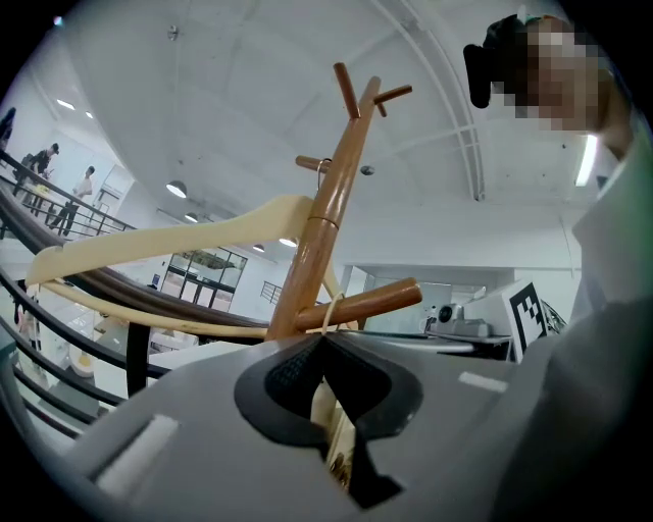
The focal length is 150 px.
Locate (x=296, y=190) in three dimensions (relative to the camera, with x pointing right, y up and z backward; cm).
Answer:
(-77.1, 187.8, -396.8)

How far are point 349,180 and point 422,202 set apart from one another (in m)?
3.660

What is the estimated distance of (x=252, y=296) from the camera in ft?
20.317

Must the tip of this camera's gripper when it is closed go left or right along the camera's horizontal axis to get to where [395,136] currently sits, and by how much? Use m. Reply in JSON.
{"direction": "right", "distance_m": 1.075}

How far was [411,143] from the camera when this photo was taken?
186.9 centimetres

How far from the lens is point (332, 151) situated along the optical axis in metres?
2.576

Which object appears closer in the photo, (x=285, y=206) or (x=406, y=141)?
(x=285, y=206)

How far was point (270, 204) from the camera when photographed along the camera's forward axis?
133 mm

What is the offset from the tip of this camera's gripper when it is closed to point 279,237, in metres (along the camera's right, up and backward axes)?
(-0.050, 0.073, -0.027)

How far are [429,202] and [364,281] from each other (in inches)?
116.27

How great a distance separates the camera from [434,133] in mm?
1546

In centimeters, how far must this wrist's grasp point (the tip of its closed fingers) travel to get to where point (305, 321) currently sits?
2.4

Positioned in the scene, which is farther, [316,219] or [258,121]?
[258,121]

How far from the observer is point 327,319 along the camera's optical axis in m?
0.114

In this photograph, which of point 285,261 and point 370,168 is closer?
point 370,168

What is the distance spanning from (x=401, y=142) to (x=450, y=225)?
1740mm

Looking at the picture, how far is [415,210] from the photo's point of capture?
2.988m

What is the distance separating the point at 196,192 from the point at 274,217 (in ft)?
20.809

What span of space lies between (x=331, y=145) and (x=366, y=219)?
201.3cm

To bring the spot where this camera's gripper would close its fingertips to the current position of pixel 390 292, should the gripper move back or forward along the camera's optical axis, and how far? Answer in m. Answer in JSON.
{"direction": "back", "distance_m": 0.020}

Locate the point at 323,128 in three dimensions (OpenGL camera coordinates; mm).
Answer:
(-12, 2214, -2168)

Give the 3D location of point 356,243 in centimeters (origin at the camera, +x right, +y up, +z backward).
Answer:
(81.4, 40.0, -387.1)

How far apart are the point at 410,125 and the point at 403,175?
994mm

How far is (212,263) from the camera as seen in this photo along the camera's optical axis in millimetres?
5766

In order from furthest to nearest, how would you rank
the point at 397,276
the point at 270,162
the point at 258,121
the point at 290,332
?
the point at 397,276 → the point at 270,162 → the point at 258,121 → the point at 290,332

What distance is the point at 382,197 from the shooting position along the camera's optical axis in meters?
3.264

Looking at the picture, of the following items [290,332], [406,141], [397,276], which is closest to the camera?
[290,332]
